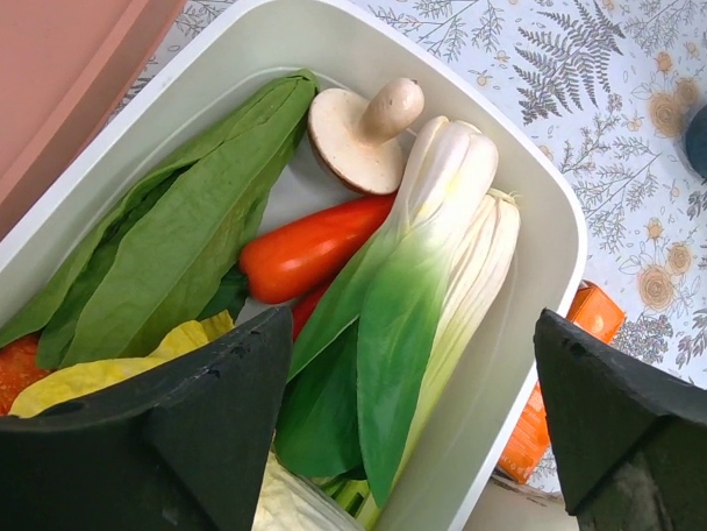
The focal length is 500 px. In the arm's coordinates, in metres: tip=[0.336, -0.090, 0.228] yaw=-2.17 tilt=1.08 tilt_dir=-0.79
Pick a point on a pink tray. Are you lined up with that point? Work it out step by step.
Pink tray: pixel (40, 41)
Going straight down, the gripper lands at: (336, 330)
Offset right in the image ≈ -0.176 m
Offset up in the image ≈ 0.175 m
Image right, in the arm's axes = (cos(yaw), sin(yaw)) = (cos(-2.17), sin(-2.17)) = (-0.564, -0.826)
Image up, in the arm's axes = (-sin(yaw), cos(yaw)) = (0.826, -0.564)
Move = offset right * image right + offset up * image up = -0.176 * (-0.564, -0.826) + 0.175 * (0.826, -0.564) = (0.244, 0.047) m
New position = tip + move = (0.336, -0.090) + (0.244, 0.047) = (0.580, -0.043) m
Distance to move = sqrt(0.244^2 + 0.047^2) = 0.248 m
Lined up (within 0.02 m)? 0.248 >= 0.02, so no
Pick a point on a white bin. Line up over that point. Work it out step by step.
White bin: pixel (290, 29)
Going straight down, the gripper lands at: (336, 330)
Offset right in the image ≈ -0.031 m
Offset up in the image ≈ 0.189 m
Image right, in the arm's axes = (cos(yaw), sin(yaw)) = (cos(-2.17), sin(-2.17)) = (-0.564, -0.826)
Image up, in the arm's axes = (-sin(yaw), cos(yaw)) = (0.826, -0.564)
Move = offset right * image right + offset up * image up = -0.031 * (-0.564, -0.826) + 0.189 * (0.826, -0.564) = (0.174, -0.081) m
New position = tip + move = (0.336, -0.090) + (0.174, -0.081) = (0.510, -0.171) m
Distance to move = sqrt(0.174^2 + (-0.081)^2) = 0.192 m
Lined up before moving (within 0.02 m)? 0.192 >= 0.02, so no
